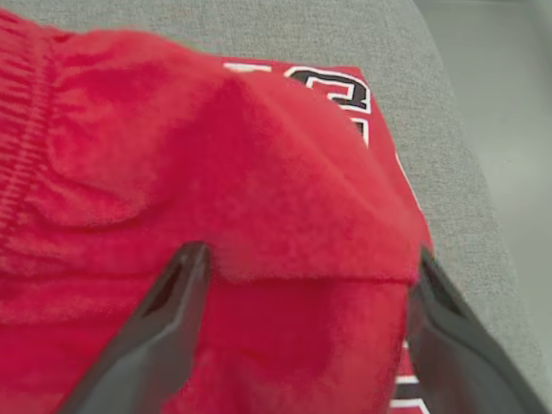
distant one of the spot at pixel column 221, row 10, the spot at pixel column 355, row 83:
spot at pixel column 221, row 10
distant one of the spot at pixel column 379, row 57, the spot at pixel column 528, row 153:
spot at pixel column 528, row 153
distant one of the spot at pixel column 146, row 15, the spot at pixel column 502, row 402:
spot at pixel column 146, row 15
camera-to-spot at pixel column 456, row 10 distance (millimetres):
778
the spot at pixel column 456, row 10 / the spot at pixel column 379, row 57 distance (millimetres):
659
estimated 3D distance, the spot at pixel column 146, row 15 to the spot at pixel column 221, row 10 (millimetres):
34
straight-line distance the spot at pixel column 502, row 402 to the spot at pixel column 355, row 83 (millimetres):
138
